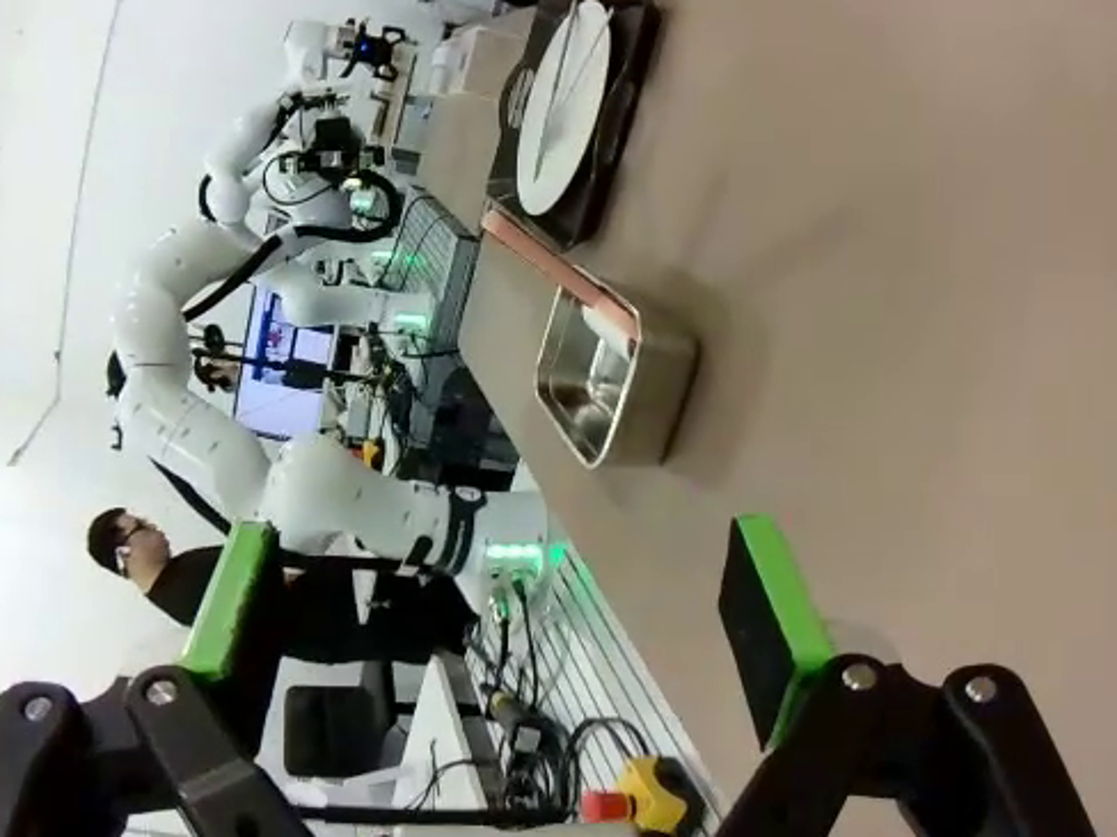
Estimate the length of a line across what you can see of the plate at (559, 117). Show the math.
True size ≈ 25.8 cm
Edges: (532, 214), (593, 1)
Size in pixels = sqrt((593 - 532)^2 + (214 - 1)^2) = 222 px
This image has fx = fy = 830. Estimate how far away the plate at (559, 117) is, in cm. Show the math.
Distance from the camera = focal length * true size / size in pixels = 830 * 25.8 / 222 = 96.5 cm
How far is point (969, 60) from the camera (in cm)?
38.4
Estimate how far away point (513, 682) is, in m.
1.165
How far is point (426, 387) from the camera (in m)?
2.256
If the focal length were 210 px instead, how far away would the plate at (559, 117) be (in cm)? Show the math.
Distance from the camera = focal length * true size / size in pixels = 210 * 25.8 / 222 = 24.4 cm
